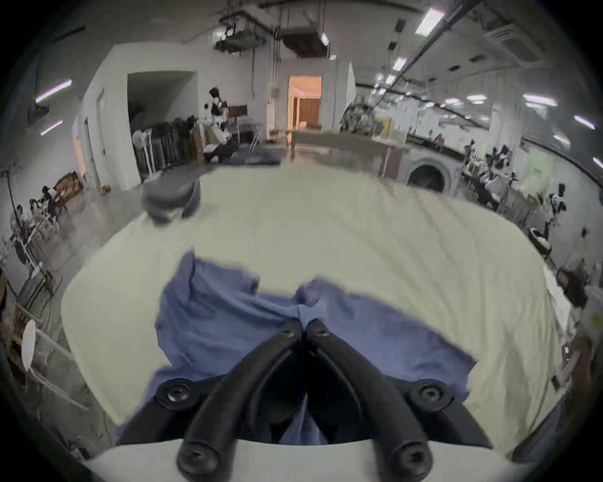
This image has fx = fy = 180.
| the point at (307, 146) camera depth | 130.6 cm |
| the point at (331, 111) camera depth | 483.8 cm |
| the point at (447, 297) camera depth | 27.7 cm |
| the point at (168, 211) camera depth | 41.6 cm |
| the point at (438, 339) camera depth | 18.4 cm |
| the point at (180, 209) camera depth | 43.8 cm |
